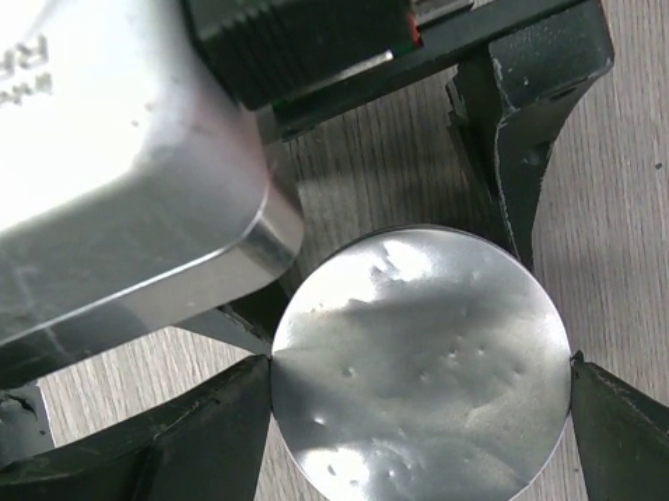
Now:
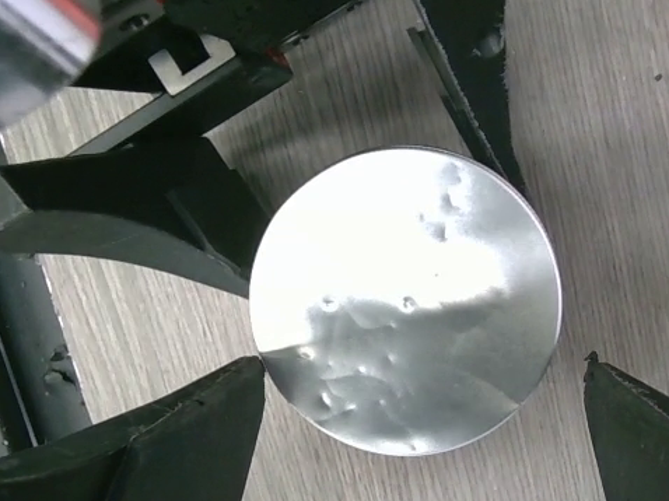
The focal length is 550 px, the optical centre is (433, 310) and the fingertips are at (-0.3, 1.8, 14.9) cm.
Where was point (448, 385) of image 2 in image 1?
[459, 460]
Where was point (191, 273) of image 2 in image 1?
[197, 327]
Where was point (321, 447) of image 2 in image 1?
[306, 490]
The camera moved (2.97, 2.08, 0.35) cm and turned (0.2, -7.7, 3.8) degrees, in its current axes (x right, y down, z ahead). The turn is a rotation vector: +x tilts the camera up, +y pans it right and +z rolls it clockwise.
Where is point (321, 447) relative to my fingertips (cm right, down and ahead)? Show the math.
Match in image 1: (306, 490)
Lens distortion: small
With the camera's turn undone = (306, 490) rotated by (-0.2, 7.7, -3.8) degrees = (394, 494)
Parallax in x = 394 - 321 = 73 px
Pixels from centre = 394 - 433 = -39 px
Depth = (focal length · move right - pixels from centre · move ahead) / parallax = (550 · 2.97 - (-39) · 0.35) / 73 = (1633.5 - (-13.65)) / 73 = 1647.15 / 73 = 22.6 cm
Right of the camera = (x - centre x) · depth / focal length = (321 - 433) · 22.6 / 550 = -4.6 cm
Down from the camera = (y - centre y) · depth / focal length = (447 - 310) · 22.6 / 550 = 5.6 cm
Offset = (right, down, depth) - fingertips = (-4.6, 5.6, 22.6) - (-0.3, 1.8, 14.9) = (-4.3, 3.8, 7.7) cm
Would closing now pinch that exact spot? no
